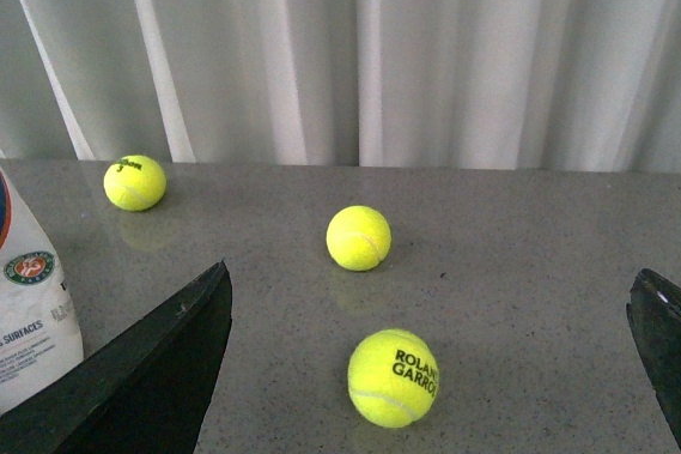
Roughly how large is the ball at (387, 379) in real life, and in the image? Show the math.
Physical size: about 6.6 cm
Endpoints: (348, 379), (438, 379)
Apparent size = 438 - 348 = 90 px
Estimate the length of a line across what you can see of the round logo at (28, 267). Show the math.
Physical size: about 2.1 cm
Endpoints: (28, 253), (28, 284)
Apparent size = 284 - 253 = 31 px
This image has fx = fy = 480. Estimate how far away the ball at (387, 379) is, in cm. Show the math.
Distance from the camera = focal length * physical size / apparent size = 480 * 6.6 / 90 = 35.2 cm
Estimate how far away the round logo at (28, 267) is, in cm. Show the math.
Distance from the camera = focal length * physical size / apparent size = 480 * 2.1 / 31 = 32.5 cm
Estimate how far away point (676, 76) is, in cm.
67.4
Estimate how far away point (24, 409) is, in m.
0.061
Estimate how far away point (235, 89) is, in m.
0.683
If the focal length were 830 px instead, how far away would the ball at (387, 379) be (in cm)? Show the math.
Distance from the camera = focal length * physical size / apparent size = 830 * 6.6 / 90 = 60.9 cm
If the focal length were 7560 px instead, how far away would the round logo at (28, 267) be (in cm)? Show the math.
Distance from the camera = focal length * physical size / apparent size = 7560 * 2.1 / 31 = 512.1 cm
